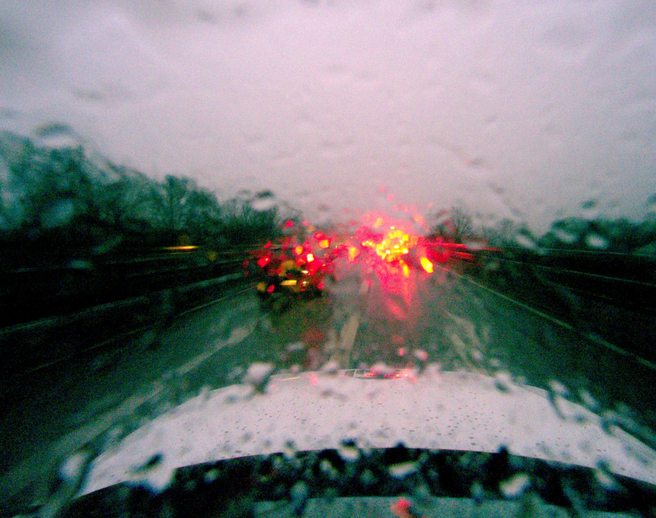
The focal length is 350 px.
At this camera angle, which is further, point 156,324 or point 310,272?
point 310,272

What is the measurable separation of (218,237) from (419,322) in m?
45.1

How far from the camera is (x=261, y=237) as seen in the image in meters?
7.93

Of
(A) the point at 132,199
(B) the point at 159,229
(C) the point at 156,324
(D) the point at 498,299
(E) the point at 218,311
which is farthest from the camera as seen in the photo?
(B) the point at 159,229

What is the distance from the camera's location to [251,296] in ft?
26.1

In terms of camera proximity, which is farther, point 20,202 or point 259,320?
point 20,202

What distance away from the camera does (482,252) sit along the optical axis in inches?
582

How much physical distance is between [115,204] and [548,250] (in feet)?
108

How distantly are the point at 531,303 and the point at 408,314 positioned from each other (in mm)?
2971

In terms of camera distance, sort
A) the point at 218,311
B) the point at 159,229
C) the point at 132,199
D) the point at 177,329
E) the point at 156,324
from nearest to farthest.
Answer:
the point at 177,329 < the point at 156,324 < the point at 218,311 < the point at 132,199 < the point at 159,229

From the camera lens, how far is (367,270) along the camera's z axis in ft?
54.8

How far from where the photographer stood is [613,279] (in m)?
5.32

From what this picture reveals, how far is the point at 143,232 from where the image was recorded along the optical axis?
114 ft

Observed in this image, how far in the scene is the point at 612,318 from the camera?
5712mm

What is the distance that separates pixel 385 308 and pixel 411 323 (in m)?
1.61

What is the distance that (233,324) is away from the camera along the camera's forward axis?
7.75 metres

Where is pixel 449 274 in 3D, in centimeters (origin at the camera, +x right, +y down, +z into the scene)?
(524, 68, 1429)

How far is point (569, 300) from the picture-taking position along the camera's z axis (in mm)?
7368

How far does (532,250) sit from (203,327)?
8373 millimetres

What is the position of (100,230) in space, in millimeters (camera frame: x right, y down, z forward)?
(-19319, -2537, 32250)

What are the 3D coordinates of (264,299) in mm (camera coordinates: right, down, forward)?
(-1351, 867, 7914)

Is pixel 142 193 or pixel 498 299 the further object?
pixel 142 193

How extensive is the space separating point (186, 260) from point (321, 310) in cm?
459
